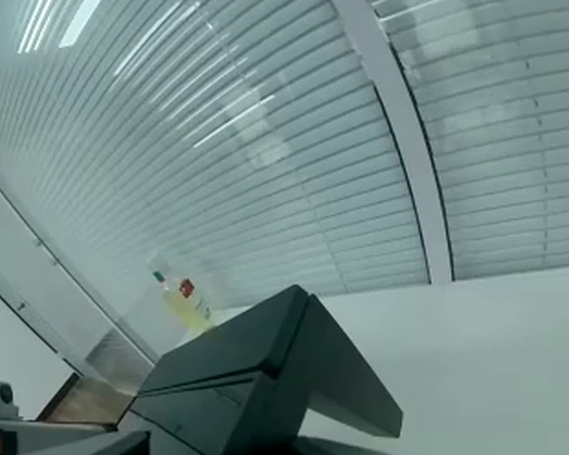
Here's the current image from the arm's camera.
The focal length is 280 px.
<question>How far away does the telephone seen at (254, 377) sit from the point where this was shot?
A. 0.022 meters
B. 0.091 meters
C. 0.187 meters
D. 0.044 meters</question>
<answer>B.</answer>
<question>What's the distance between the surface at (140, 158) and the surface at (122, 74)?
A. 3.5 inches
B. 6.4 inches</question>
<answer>B.</answer>
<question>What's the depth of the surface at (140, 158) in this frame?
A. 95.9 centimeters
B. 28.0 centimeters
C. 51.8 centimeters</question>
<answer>C.</answer>
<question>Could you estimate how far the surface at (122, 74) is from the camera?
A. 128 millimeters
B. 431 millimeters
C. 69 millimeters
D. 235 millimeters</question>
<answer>B.</answer>
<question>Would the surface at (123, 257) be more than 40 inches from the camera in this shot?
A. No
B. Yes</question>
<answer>A.</answer>
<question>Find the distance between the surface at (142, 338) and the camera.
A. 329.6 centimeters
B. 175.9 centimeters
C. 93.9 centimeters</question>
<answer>C.</answer>
